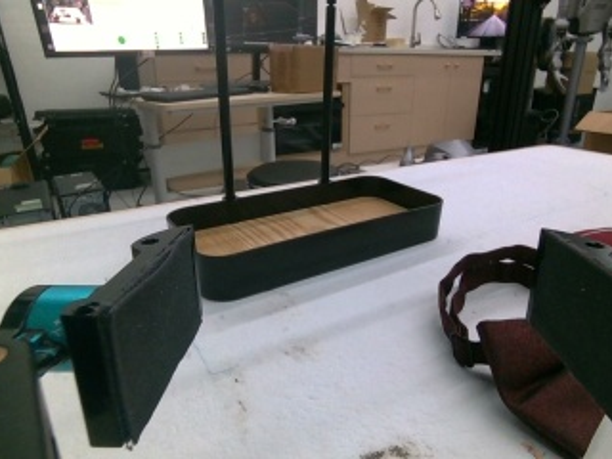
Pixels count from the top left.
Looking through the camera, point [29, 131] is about 2.48 m away.
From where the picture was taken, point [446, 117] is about 3.30 m away.
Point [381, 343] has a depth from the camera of 0.21 m.
